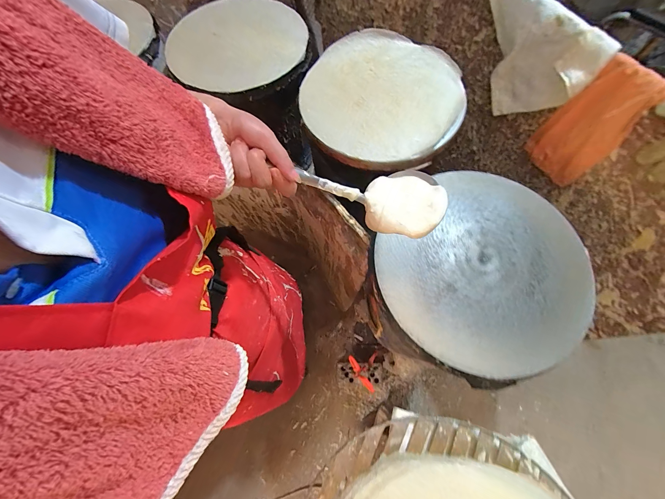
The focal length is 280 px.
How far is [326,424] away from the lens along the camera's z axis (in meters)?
1.201

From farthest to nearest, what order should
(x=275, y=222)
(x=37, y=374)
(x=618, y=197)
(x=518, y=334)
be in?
1. (x=275, y=222)
2. (x=618, y=197)
3. (x=518, y=334)
4. (x=37, y=374)

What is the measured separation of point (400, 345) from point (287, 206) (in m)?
0.614

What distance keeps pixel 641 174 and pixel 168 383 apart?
2.656 feet

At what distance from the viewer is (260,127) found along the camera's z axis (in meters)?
0.298

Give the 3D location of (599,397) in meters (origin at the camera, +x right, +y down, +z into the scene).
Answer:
(1.191, 0.658, 1.257)

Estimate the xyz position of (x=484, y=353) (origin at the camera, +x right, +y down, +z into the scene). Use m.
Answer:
(0.247, 0.169, 0.459)

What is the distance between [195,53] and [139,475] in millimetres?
919

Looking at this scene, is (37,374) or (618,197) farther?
(618,197)

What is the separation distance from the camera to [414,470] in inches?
15.03

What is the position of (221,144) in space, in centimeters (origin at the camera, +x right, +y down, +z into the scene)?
(-10.8, -10.2, 27.5)

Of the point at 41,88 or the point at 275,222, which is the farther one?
the point at 275,222

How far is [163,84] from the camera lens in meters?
0.265

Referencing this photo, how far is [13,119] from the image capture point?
0.147m

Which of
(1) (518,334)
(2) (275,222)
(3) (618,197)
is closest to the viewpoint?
(1) (518,334)

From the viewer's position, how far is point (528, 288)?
1.601ft

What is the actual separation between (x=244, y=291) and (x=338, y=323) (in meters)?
0.993

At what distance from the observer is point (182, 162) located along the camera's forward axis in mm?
241

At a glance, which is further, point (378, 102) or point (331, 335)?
point (331, 335)

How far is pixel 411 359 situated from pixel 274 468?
30.46 inches

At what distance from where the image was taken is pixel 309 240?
4.061 ft

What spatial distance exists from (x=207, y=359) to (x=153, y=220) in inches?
5.14

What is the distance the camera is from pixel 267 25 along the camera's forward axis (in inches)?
30.35
